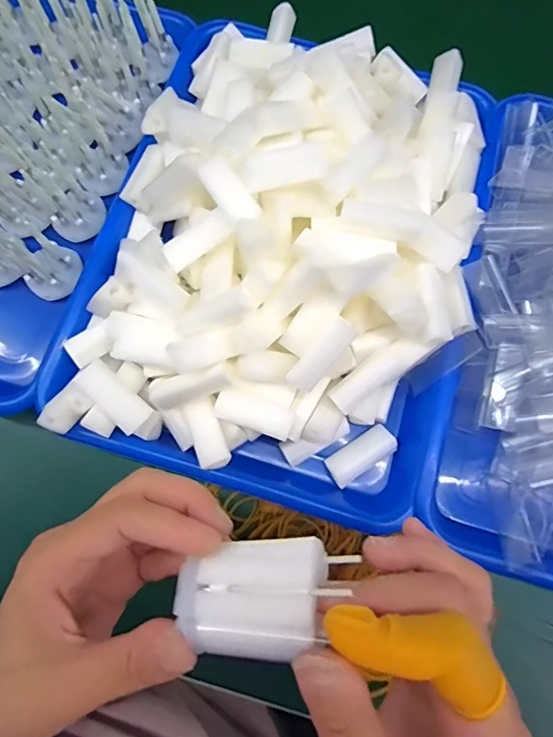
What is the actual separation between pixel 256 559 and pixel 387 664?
58mm

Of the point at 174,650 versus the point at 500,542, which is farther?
the point at 500,542

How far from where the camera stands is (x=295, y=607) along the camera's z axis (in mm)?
179

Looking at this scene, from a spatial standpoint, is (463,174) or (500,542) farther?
(463,174)

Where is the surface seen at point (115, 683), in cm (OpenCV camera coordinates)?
(-6.1, 11.9, 18.8)

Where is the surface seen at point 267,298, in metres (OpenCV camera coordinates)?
(-0.005, -0.040, 0.264)

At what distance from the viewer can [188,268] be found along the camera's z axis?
28.0 cm

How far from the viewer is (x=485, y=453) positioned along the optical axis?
31.3cm

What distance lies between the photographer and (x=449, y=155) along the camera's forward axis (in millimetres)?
308

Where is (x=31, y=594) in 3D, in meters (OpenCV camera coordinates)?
(-0.101, 0.092, 0.201)

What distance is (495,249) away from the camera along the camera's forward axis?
31.1cm

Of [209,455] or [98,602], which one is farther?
[209,455]

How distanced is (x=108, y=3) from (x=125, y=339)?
0.863ft

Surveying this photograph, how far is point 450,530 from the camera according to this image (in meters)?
0.286

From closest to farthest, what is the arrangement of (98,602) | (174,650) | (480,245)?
(174,650)
(98,602)
(480,245)

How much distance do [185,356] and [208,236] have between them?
7.2 cm

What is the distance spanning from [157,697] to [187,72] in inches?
17.79

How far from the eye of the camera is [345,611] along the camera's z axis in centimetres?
17.0

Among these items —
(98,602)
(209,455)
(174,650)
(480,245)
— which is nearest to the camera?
(174,650)

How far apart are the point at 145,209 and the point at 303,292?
5.31 inches

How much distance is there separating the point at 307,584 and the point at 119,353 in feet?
0.540

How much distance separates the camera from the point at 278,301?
26.1 centimetres

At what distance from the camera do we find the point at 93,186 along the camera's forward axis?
0.344m
